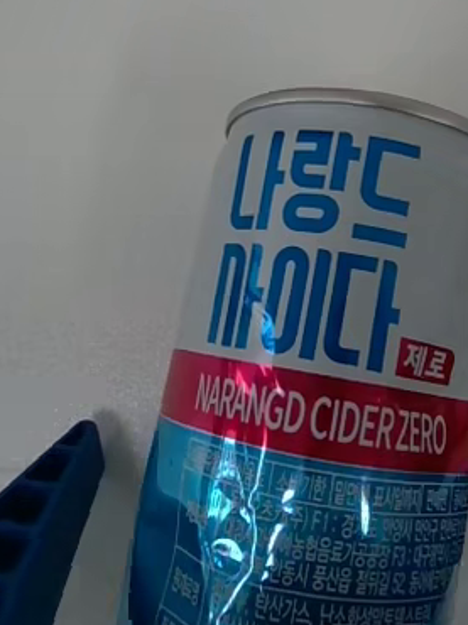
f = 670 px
Estimate the distance from the camera to the can at pixel x=311, y=473. Answer in centimeters. Roughly is fine. Just the number. 9
What's the distance from my viewpoint to the spot at x=255, y=48 (centimeters)? Roughly is fine. Just the number. 15
How far does the spot at x=301, y=188 lie from the point of view of this shot (centimeters)? Roughly is fine. Just the number. 10
How far is the spot at x=223, y=318 from where the picture was taken (centimeters)? Roughly is fine. Just the number. 10
Work out how far the spot at x=462, y=252 is from the camera's viewpoint. Answer in centimeters. Roughly is fine. Just the number. 10
what depth is the spot at x=212, y=252 at
Answer in centimeters. Roughly is fine. Just the number. 11
Please report the distance between the lens and the spot at x=467, y=470. Answer in centimeters. Roughly is fine. Just the number. 10
